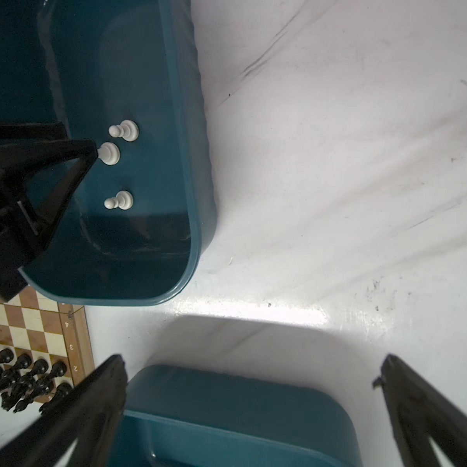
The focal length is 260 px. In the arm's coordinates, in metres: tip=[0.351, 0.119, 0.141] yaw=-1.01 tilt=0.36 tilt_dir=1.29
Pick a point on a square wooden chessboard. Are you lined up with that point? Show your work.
Square wooden chessboard: pixel (31, 325)
Spot straight below the gripper: (285, 254)
Gap right in the picture ≈ -0.274 m
Gap up in the picture ≈ -0.094 m
Picture right, in the arm's axes = (cos(yaw), sin(yaw)) = (cos(-1.01), sin(-1.01)) = (0.532, -0.847)
Picture up, in the arm's axes = (-sin(yaw), cos(yaw)) = (0.847, 0.532)
Move = gap right × picture right + gap up × picture up = -0.274 × (0.532, -0.847) + (-0.094) × (0.847, 0.532) = (-0.225, 0.182) m
Goal = tip + move = (0.351, 0.119) + (-0.225, 0.182) = (0.126, 0.301) m
Distance to move = √((-0.225)² + 0.182²) = 0.289 m
Lined up (within 0.02 m)? 0.289 ≥ 0.02, so no
